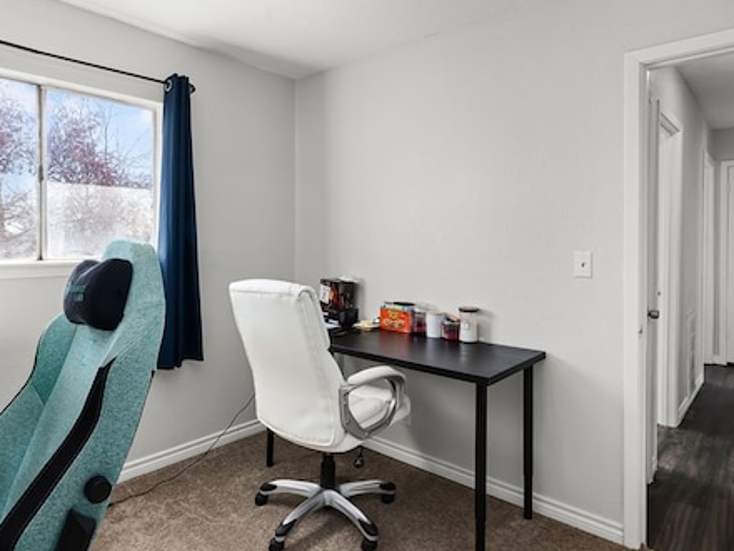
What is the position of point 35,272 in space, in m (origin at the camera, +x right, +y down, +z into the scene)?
(-1.54, -0.01, 2.35)

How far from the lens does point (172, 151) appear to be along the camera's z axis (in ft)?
8.82

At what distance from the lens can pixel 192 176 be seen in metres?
2.79

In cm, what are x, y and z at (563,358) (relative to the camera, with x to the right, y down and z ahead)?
(90, 38, 240)

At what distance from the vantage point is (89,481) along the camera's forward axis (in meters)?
1.00

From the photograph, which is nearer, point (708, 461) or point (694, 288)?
point (708, 461)

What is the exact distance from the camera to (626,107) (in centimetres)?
215

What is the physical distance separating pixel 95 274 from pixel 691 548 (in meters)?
2.50

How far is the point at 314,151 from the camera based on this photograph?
11.3 ft

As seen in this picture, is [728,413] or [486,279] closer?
[486,279]

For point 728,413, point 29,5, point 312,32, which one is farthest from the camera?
point 728,413

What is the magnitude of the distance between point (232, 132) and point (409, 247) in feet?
4.29

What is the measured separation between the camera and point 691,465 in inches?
118

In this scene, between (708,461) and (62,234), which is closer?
(62,234)

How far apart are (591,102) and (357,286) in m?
1.65

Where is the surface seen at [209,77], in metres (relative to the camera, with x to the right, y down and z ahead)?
(-0.94, -1.18, 2.97)

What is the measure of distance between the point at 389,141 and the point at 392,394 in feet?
4.94

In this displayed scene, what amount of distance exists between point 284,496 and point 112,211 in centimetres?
173

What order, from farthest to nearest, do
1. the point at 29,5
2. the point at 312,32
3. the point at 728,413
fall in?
the point at 728,413 → the point at 312,32 → the point at 29,5

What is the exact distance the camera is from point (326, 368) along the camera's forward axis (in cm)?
201

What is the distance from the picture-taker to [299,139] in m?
3.52

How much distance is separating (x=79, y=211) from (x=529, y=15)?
2.42 m

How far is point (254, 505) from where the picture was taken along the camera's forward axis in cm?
249
